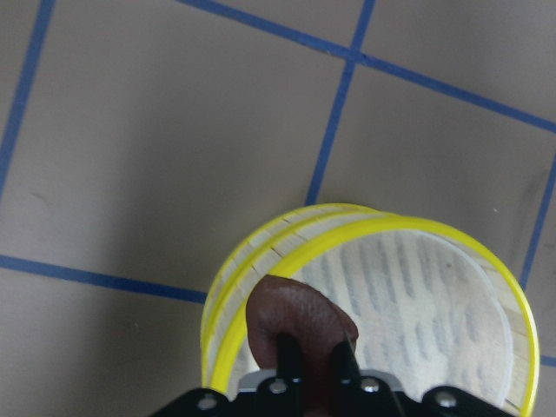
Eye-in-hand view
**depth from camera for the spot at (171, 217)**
13.4 in

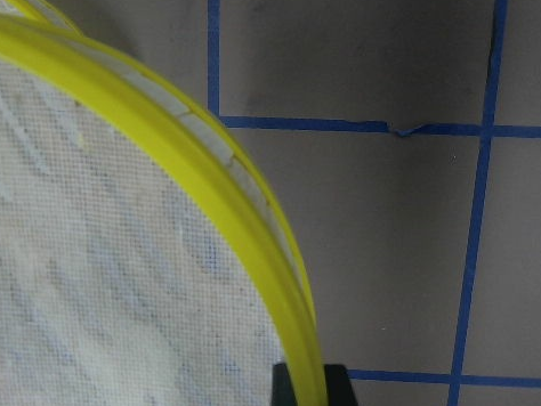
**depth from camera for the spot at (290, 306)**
4.4 in

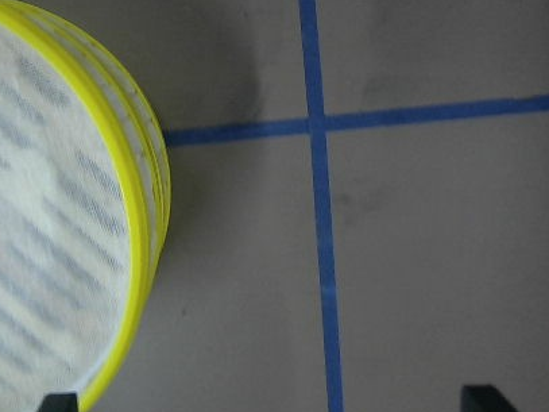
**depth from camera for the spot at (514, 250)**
16.0 in

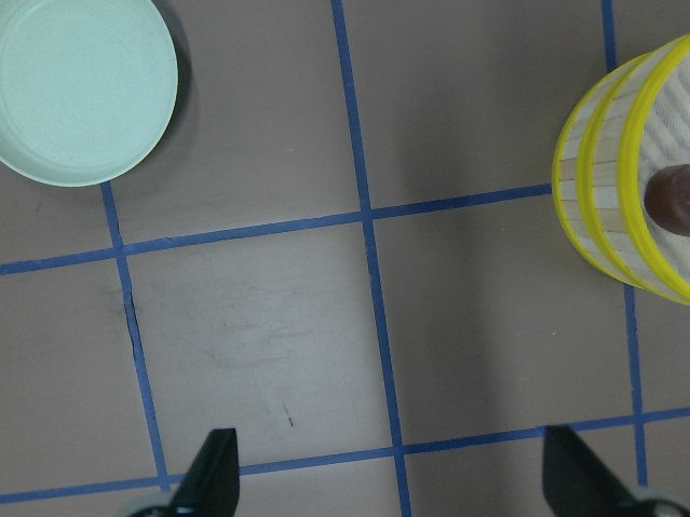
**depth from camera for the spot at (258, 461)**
20.6 in

